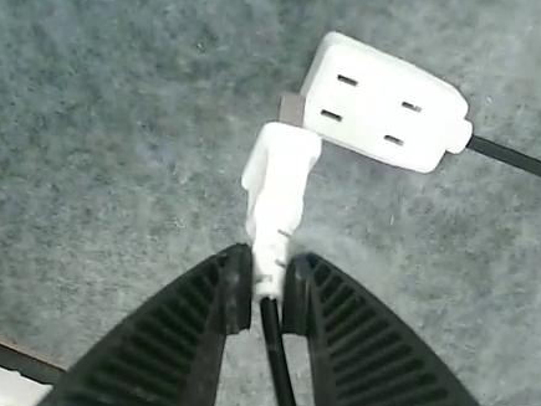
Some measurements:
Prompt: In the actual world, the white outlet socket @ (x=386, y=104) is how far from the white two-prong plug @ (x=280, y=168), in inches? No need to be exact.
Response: Best guess: 2 inches.

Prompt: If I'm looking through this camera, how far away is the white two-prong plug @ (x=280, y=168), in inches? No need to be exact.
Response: I'd estimate 6 inches.

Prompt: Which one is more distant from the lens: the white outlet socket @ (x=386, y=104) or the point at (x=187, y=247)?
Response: The point at (x=187, y=247), it's more distant.

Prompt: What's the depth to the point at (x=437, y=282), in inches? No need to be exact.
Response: Maybe 9 inches.

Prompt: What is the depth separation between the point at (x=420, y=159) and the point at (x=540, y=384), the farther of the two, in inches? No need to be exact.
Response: I'd say 3 inches.

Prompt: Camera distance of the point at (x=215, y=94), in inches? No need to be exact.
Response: The point at (x=215, y=94) sits about 8 inches away.

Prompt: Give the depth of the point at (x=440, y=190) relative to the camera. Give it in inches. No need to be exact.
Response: 8 inches from the camera.

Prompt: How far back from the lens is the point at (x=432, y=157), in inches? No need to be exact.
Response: Close to 7 inches.

